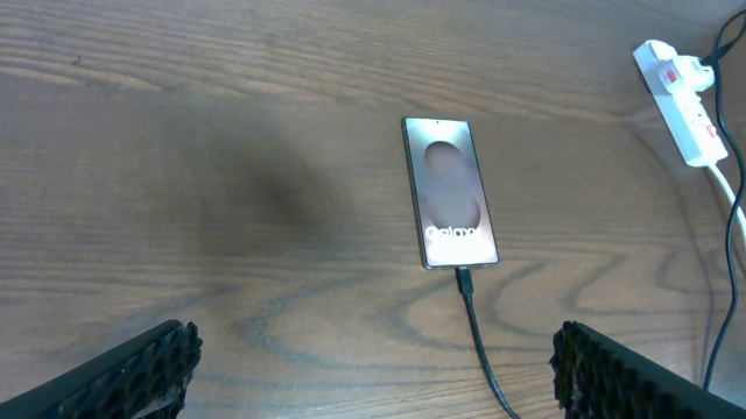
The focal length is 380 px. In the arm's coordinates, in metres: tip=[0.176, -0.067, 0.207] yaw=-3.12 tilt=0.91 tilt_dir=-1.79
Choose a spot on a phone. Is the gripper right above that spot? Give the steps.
Phone: pixel (451, 213)
Where the gripper would land: (289, 367)
Gap right in the picture ≈ 0.141 m
Gap up in the picture ≈ 0.141 m
Picture right, in the arm's axes = (cos(yaw), sin(yaw)) = (cos(-3.12), sin(-3.12)) = (-1.000, -0.022)
Picture up, in the arm's axes = (-sin(yaw), cos(yaw)) = (0.022, -1.000)
Move = gap right · picture right + gap up · picture up = 0.141 · (-1.000, -0.022) + 0.141 · (0.022, -1.000) = (-0.138, -0.144) m
Target = tip + move = (0.176, -0.067) + (-0.138, -0.144) = (0.038, -0.211) m
Distance to move = √((-0.138)² + (-0.144)²) = 0.199 m
Lined up (within 0.02 m)? 0.199 ≥ 0.02, so no
